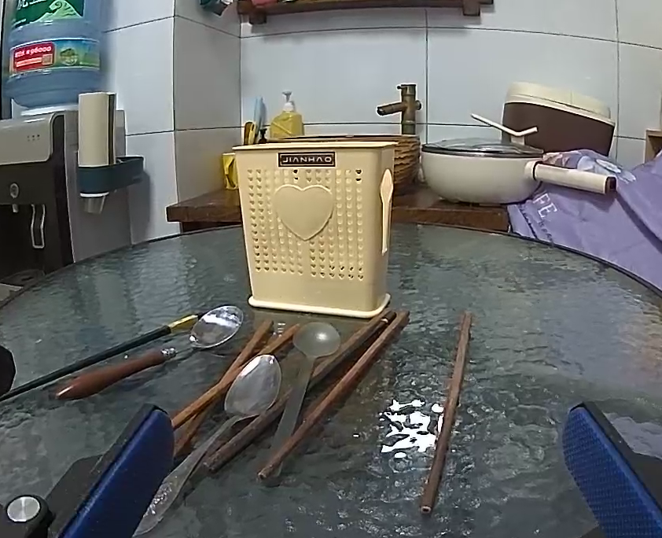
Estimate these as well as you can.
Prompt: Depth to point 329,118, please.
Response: Roughly 56.6 inches.

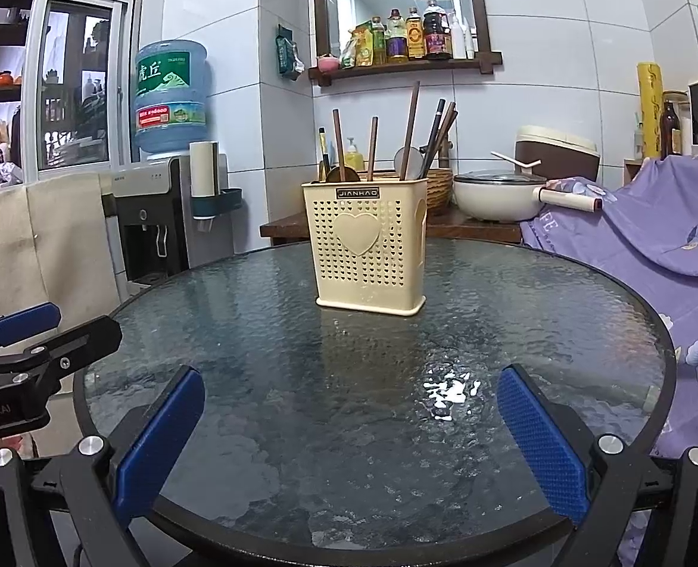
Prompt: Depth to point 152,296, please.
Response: Roughly 21.1 inches.

